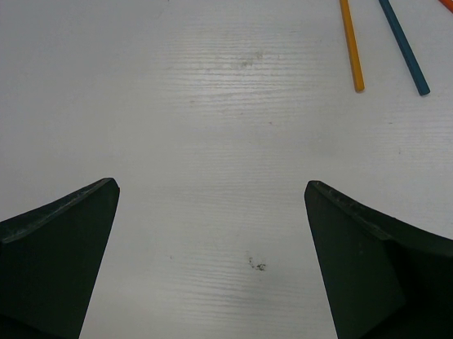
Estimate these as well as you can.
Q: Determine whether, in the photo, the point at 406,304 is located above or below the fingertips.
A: below
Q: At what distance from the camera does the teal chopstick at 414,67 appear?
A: 26.6 cm
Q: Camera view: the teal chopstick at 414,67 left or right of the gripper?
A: right
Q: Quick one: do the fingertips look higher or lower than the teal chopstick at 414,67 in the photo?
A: lower
